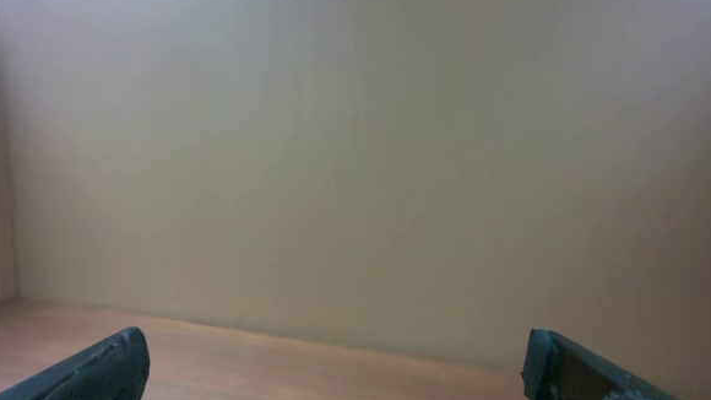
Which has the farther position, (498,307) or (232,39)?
(232,39)

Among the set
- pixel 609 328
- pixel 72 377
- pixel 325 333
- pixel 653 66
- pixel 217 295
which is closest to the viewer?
pixel 72 377

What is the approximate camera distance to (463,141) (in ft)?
1.991

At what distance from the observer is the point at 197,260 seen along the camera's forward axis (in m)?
0.761

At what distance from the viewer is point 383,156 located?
2.108 ft

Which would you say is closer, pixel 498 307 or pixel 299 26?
pixel 498 307

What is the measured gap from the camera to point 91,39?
2.559 ft

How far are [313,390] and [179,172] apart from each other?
47.0cm

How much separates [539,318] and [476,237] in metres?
0.152

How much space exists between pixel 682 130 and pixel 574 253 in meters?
0.209

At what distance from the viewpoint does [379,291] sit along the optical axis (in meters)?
0.666

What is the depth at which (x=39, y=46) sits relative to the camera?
32.26 inches

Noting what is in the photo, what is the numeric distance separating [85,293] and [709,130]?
1143 mm

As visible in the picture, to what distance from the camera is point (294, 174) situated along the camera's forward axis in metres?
0.687

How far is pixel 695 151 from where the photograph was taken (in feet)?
1.738

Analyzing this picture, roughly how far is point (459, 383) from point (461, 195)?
274 mm

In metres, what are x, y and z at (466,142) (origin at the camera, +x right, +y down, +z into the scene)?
(0.167, -0.086, 0.606)

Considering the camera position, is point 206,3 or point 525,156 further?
point 206,3

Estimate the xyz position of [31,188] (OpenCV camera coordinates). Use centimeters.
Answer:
(-73.3, -2.6, 86.7)

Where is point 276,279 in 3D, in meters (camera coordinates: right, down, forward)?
(-0.144, 0.143, 0.717)

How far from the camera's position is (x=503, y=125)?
59.0 cm

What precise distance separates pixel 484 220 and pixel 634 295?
0.225 meters

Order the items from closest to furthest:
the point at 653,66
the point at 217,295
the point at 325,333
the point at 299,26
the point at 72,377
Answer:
the point at 72,377
the point at 653,66
the point at 299,26
the point at 325,333
the point at 217,295
